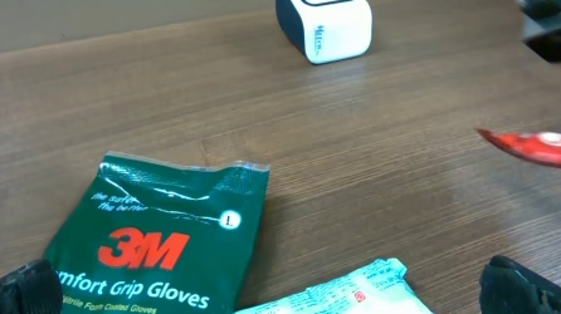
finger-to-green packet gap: 189 millimeters.
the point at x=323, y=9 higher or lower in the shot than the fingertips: Higher.
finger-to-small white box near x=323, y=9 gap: 411 millimeters.
